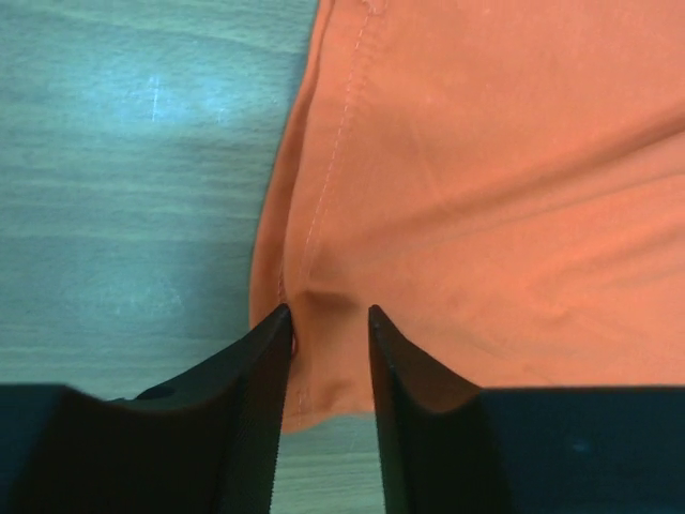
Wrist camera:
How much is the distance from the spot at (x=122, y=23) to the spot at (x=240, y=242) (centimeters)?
About 8cm, straight-line.
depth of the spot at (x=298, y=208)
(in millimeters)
Estimated at 151mm.
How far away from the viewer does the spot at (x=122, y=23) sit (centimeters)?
Looks like 13cm.
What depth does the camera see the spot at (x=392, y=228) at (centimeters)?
16cm, roughly.
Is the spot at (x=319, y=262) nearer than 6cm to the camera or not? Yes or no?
No.
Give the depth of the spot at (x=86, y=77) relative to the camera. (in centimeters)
Maybe 13cm.
